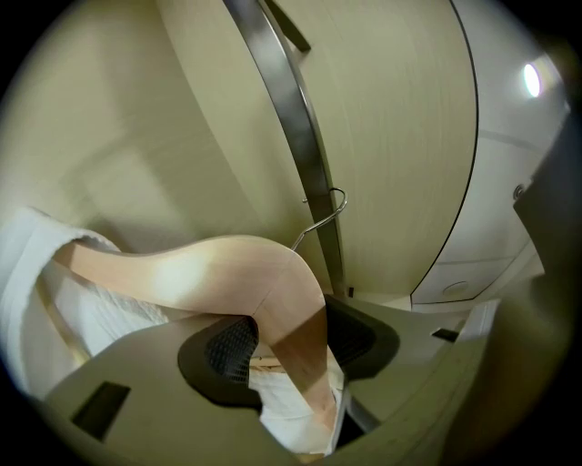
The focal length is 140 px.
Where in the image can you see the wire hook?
(335,213)

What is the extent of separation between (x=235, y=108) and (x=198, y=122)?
0.370 ft

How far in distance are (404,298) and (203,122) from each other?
93.9 cm

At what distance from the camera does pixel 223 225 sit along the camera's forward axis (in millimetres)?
329

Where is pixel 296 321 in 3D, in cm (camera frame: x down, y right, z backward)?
(5.3, 0.5, -7.2)

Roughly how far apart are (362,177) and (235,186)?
31.6 cm

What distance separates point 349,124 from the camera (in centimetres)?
18.7

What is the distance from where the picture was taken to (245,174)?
1.091 ft

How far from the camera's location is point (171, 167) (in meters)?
0.211

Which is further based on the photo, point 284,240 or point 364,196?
point 284,240

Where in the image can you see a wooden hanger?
[208,274]

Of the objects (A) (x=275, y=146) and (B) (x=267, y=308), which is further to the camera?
(A) (x=275, y=146)

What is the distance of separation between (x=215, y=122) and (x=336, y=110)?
264 millimetres

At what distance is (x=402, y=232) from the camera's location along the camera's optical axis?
0.294 metres

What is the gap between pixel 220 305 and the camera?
0.067m

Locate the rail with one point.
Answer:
(291, 137)

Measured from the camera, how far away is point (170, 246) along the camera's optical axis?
0.713 ft

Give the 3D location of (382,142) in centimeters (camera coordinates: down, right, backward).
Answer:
(-15.6, 16.5, -18.7)

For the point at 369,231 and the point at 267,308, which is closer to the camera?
the point at 267,308

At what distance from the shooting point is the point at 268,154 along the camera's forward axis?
0.906 ft
